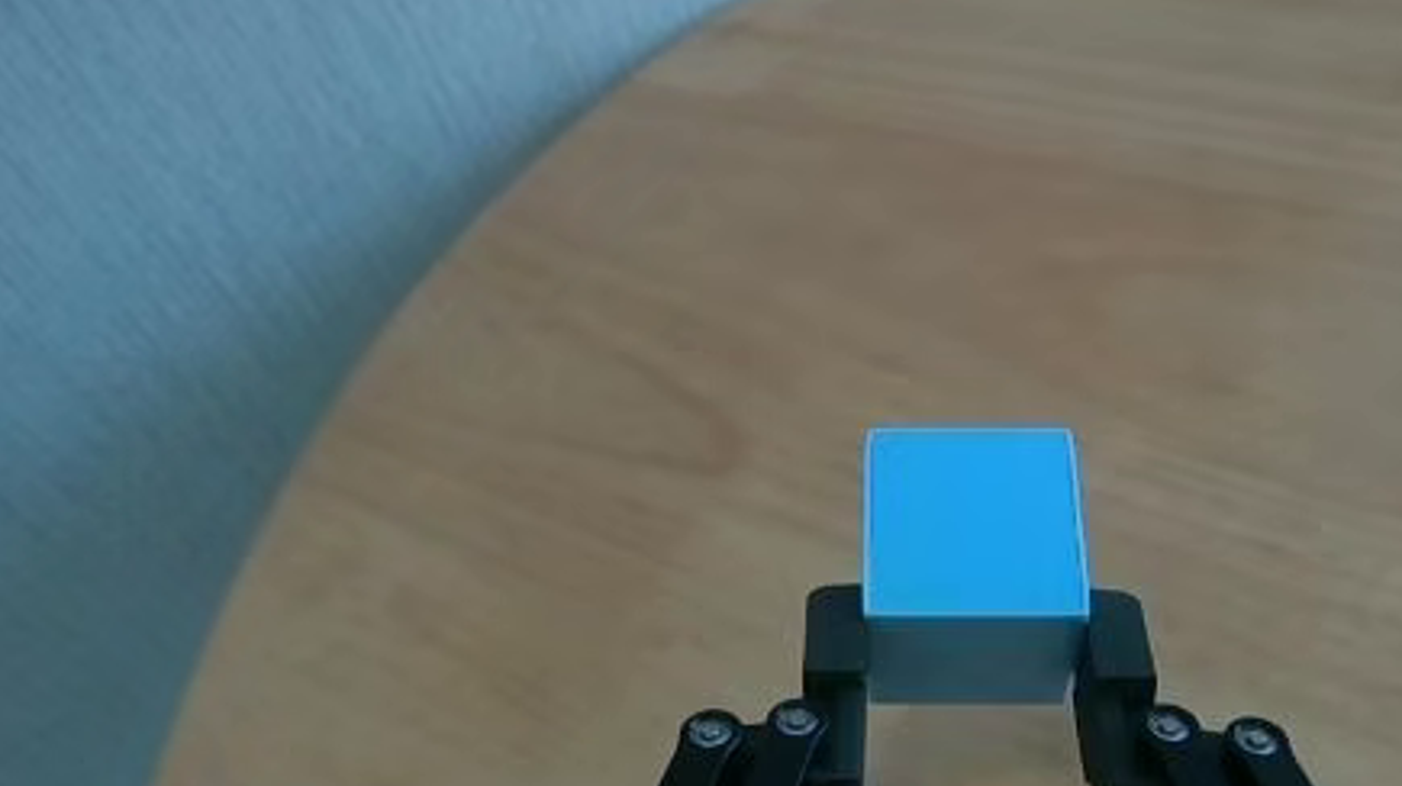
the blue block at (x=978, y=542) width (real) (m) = 0.03
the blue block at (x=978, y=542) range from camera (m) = 0.17
